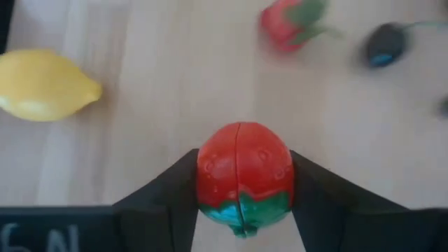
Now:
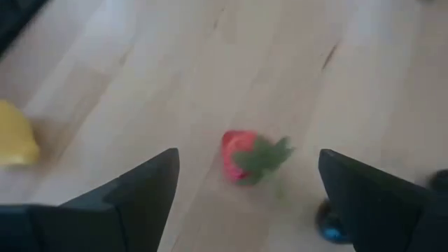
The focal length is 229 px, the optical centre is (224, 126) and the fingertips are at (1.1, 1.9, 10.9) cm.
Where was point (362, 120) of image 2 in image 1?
out of view
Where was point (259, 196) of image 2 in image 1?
[307, 58]
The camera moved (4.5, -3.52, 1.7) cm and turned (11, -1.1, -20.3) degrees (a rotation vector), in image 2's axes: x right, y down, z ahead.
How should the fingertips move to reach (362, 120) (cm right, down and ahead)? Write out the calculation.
In image 1: out of view, so can't triangulate
Estimated depth ~ 14.6 cm
Right of the camera = (x - centre x) * depth / focal length = (362 - 224) * 14.6 / 229 = 8.8 cm
Down from the camera = (y - centre y) * depth / focal length = (120 - 126) * 14.6 / 229 = -0.4 cm
Offset = (right, down, depth) - fingertips = (8.8, -0.4, 14.6) - (1.1, 1.9, 10.9) = (7.7, -2.3, 3.7) cm
Between the fingers? no
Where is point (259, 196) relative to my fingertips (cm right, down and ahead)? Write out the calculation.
In image 1: (307, 58)
Lens distortion: small
Without the rotation = (307, 58) rotated by (-11, 1.1, 20.3) degrees = (320, 135)
Disparity in x = 320 - 259 = 61 px
Pixels from centre = 320 - 224 = 96 px
Depth = (focal length * move right - pixels from centre * move ahead) / disparity = (229 * 4.5 - 96 * 1.7) / 61 = (1030.5 - 163.2) / 61 = 867.3 / 61 = 14.2 cm
Right of the camera = (x - centre x) * depth / focal length = (259 - 224) * 14.2 / 229 = 2.2 cm
Down from the camera = (y - centre y) * depth / focal length = (196 - 126) * 14.2 / 229 = 4.3 cm
Offset = (right, down, depth) - fingertips = (2.2, 4.3, 14.2) - (1.1, 1.9, 10.9) = (1.1, 2.4, 3.3) cm
Between the fingers? no
